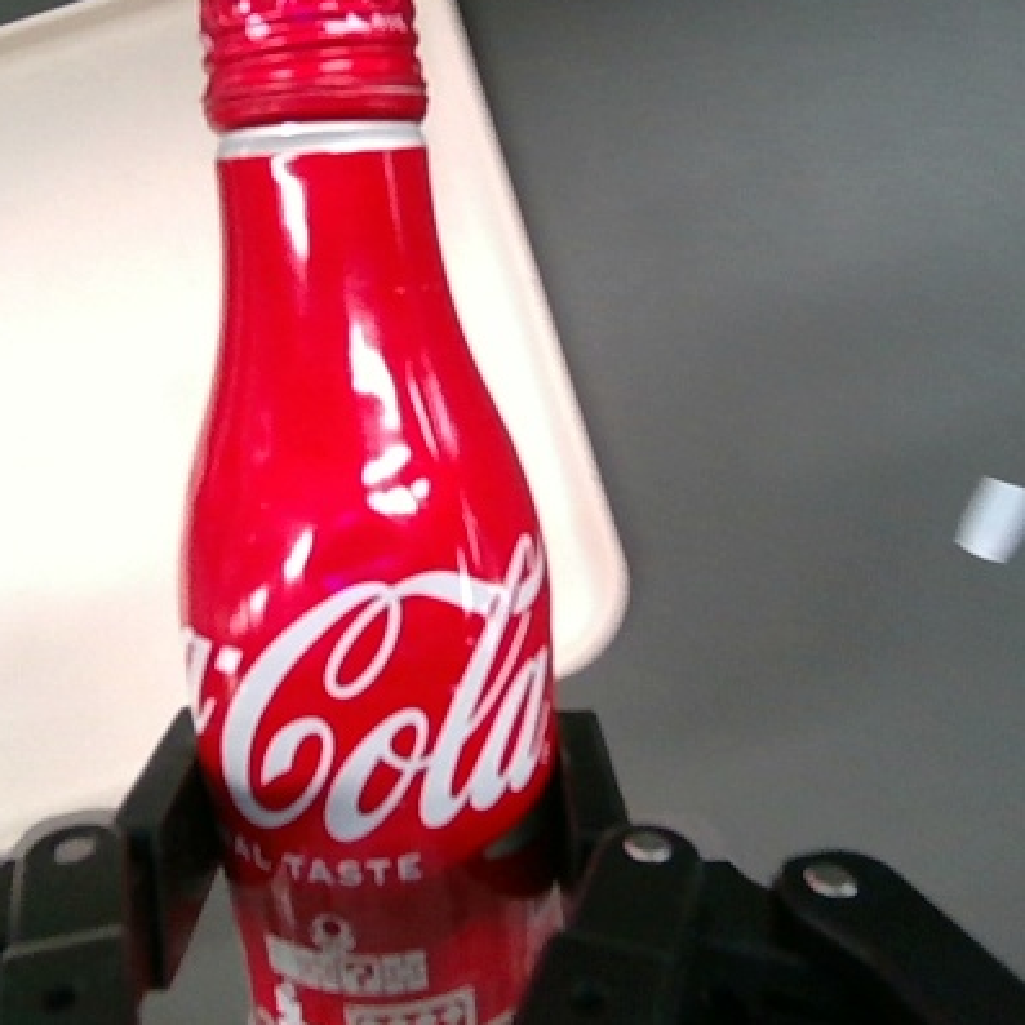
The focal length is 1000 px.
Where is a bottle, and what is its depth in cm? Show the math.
Pixel: (365, 558)
Opposite edges: (189, 506), (527, 490)
Span in the image = √((527 − 189)² + (506 − 490)²) = 338 px
Physical span ≈ 3.8 cm
Depth = focal length × physical span ÷ span in the image = 1000 × 3.8 ÷ 338 = 11.2 cm
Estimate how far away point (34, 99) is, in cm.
33.2
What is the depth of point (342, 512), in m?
0.10
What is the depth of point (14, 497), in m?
0.34
